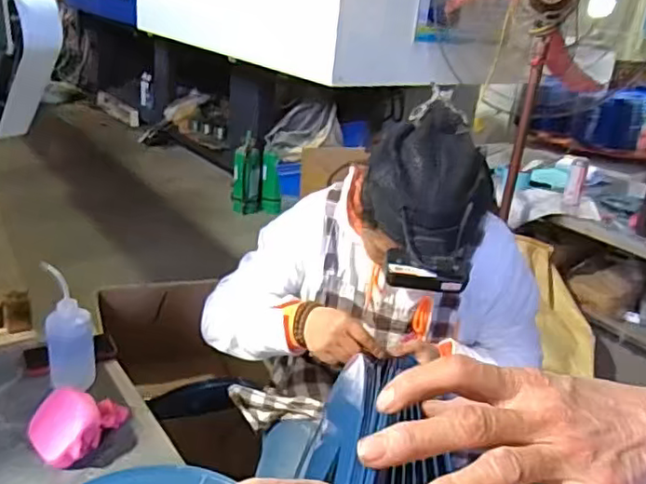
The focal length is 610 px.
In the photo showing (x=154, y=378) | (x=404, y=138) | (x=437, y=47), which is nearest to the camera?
(x=404, y=138)

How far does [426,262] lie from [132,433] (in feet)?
1.860

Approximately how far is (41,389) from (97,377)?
0.092 meters

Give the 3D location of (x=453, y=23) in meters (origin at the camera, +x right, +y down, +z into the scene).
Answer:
(0.516, -0.861, 2.410)

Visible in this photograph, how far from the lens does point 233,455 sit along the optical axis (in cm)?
124.7

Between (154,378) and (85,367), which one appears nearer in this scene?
(85,367)

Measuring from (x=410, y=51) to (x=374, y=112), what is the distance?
34.0 cm

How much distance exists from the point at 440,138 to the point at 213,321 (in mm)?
497

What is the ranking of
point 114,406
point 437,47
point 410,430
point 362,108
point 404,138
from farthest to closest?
point 362,108
point 437,47
point 114,406
point 404,138
point 410,430

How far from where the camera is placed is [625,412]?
324 millimetres

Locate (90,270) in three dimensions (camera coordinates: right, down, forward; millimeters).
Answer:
(-994, 121, 2613)

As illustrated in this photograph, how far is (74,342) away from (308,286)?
1.354ft

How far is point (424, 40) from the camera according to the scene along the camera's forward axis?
95.74 inches

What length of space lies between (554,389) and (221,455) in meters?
1.040

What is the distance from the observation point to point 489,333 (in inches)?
40.45

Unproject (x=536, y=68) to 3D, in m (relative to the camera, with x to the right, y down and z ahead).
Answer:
(0.738, -0.600, 2.110)

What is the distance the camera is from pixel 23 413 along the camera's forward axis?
100.7 cm

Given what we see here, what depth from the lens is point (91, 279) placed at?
8.455 ft

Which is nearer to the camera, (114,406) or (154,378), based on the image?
(114,406)

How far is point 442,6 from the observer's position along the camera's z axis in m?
2.329

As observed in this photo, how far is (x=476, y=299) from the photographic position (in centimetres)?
101.3

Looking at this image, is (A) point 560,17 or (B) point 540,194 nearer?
(A) point 560,17

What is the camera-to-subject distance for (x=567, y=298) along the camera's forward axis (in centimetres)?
213.2
